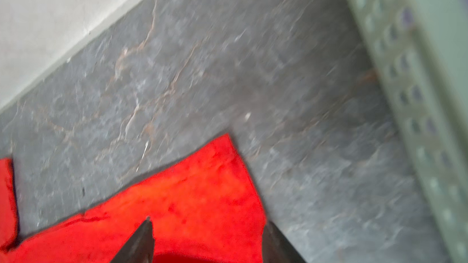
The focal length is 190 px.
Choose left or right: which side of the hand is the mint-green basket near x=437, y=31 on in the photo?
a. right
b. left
a. right
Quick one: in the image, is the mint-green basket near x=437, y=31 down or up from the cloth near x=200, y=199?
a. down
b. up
b. up
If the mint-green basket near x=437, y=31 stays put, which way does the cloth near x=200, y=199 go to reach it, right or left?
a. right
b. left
a. right
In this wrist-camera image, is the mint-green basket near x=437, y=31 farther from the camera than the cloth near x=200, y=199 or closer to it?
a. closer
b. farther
a. closer
